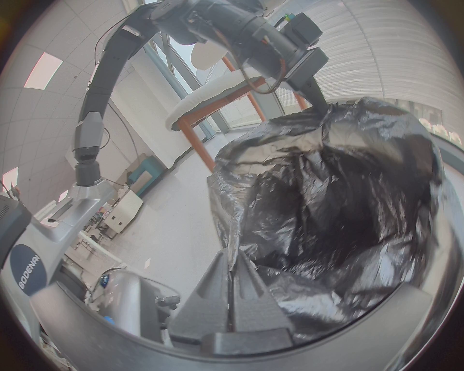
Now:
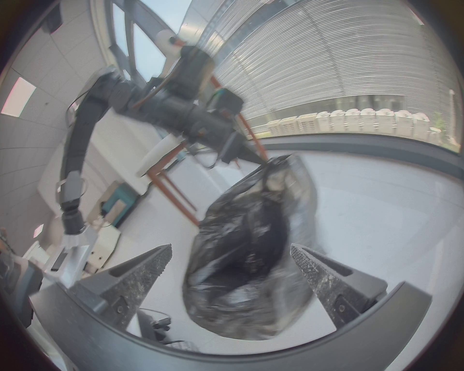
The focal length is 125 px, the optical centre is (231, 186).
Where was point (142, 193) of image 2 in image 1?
[169, 167]
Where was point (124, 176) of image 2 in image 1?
[152, 149]
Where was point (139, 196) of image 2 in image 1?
[166, 169]
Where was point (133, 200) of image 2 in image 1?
[159, 173]
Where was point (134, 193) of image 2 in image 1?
[160, 166]
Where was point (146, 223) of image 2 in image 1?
[170, 194]
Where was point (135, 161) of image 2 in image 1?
[165, 136]
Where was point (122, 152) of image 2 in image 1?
[153, 125]
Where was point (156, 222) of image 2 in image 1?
[180, 194]
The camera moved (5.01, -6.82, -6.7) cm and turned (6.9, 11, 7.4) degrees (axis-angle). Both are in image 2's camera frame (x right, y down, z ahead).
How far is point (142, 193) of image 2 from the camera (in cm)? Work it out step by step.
In image 1: (169, 167)
Lens distortion: too large to triangulate
Depth by eye ~ 247.6 cm
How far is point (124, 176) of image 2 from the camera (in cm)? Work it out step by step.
In image 1: (152, 149)
Lens distortion: too large to triangulate
Depth by eye ~ 225.2 cm
